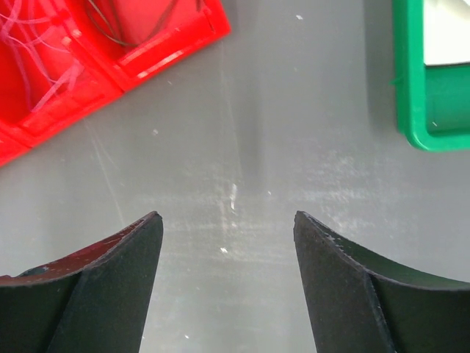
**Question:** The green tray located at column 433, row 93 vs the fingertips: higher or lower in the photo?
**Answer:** Higher.

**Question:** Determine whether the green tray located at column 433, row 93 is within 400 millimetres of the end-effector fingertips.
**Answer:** Yes.

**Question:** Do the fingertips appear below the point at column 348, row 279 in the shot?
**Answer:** No.

